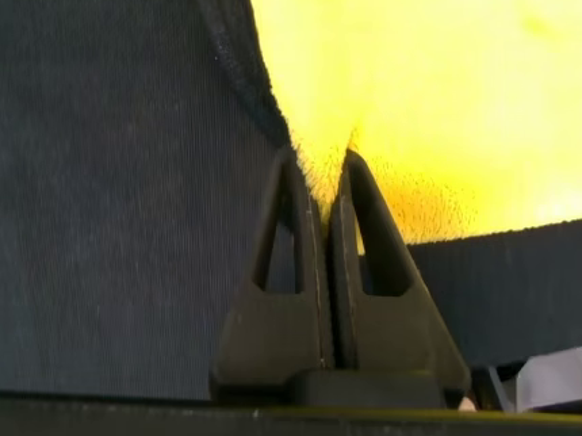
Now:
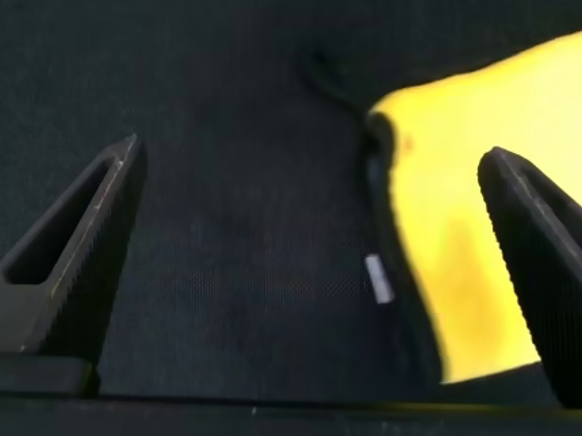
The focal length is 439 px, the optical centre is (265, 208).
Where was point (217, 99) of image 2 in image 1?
out of view
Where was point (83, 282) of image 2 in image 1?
on the gripper
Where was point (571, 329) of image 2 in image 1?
on the gripper
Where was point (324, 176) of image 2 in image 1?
out of view
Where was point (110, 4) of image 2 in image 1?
out of view
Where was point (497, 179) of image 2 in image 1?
on the gripper
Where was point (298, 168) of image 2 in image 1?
out of view
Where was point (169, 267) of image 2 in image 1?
out of view
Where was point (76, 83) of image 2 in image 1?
out of view
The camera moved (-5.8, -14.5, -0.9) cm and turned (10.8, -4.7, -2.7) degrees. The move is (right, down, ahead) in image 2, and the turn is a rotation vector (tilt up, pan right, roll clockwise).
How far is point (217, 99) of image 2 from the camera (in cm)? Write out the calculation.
Same point in image 1: out of view, so can't triangulate
Estimated depth ~ 21.5 cm
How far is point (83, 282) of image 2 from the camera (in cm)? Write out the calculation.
Same point in image 1: it moves with the camera, so can't triangulate
Estimated depth ~ 8.5 cm
